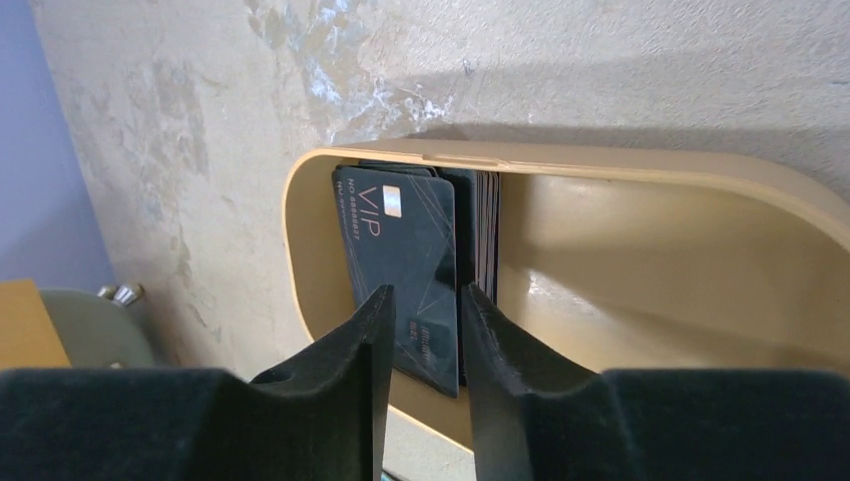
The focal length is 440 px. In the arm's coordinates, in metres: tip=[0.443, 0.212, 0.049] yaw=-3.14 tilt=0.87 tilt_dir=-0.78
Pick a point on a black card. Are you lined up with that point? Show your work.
Black card: at (397, 205)
Where the gripper would land if it went straight down: (435, 288)
Offset right in the picture ≈ -0.014 m
Offset up in the picture ≈ 0.028 m
Picture right, in the arm's axes = (cos(yaw), sin(yaw)) = (cos(-3.14), sin(-3.14)) = (-1.000, -0.002)
Picture up, in the arm's axes = (-sin(yaw), cos(yaw)) = (0.002, -1.000)
Move = offset right · picture right + offset up · picture up = -0.014 · (-1.000, -0.002) + 0.028 · (0.002, -1.000) = (0.014, -0.028) m
New position = tip + move = (0.443, 0.212) + (0.014, -0.028) = (0.457, 0.184) m
Distance to move = √(0.014² + (-0.028)²) = 0.031 m
Lined up (within 0.02 m)? 0.031 ≥ 0.02, so no
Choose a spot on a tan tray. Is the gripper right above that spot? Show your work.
Tan tray: at (674, 251)
Where the gripper would land if it went straight down: (435, 288)
Offset right in the picture ≈ 0.066 m
Offset up in the picture ≈ 0.022 m
Picture right, in the arm's axes = (cos(yaw), sin(yaw)) = (cos(-3.14), sin(-3.14)) = (-1.000, -0.002)
Picture up, in the arm's axes = (-sin(yaw), cos(yaw)) = (0.002, -1.000)
Move = offset right · picture right + offset up · picture up = 0.066 · (-1.000, -0.002) + 0.022 · (0.002, -1.000) = (-0.066, -0.022) m
New position = tip + move = (0.443, 0.212) + (-0.066, -0.022) = (0.377, 0.190) m
Distance to move = √((-0.066)² + (-0.022)²) = 0.070 m
Lined up (within 0.02 m)? 0.070 ≥ 0.02, so no
